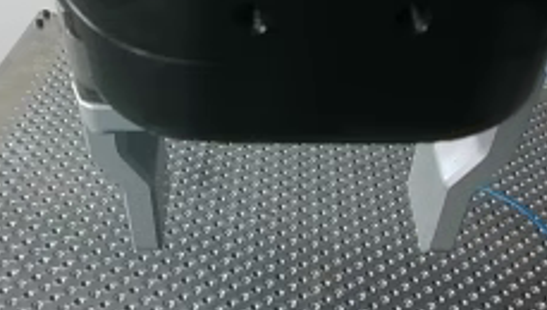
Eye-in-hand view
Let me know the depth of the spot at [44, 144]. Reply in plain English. The scene depth at the spot at [44, 144] is 29.0 inches.
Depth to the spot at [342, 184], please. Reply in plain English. The distance from the camera to the spot at [342, 184] comes out to 29.8 inches.
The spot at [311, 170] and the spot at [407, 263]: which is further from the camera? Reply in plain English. Between the spot at [311, 170] and the spot at [407, 263], the one lying at greater depth is the spot at [311, 170].
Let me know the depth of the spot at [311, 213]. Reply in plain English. In camera coordinates, the spot at [311, 213] has a depth of 27.8 inches.
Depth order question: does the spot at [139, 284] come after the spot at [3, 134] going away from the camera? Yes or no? no
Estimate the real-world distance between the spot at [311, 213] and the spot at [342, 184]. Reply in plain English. Going straight from the spot at [311, 213] to the spot at [342, 184] covers 2.6 inches.
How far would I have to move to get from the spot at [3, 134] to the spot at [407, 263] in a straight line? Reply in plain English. Taking depth into account, the spot at [3, 134] and the spot at [407, 263] are 16.7 inches apart.
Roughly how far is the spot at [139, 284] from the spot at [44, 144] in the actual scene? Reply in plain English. Going straight from the spot at [139, 284] to the spot at [44, 144] covers 8.9 inches.
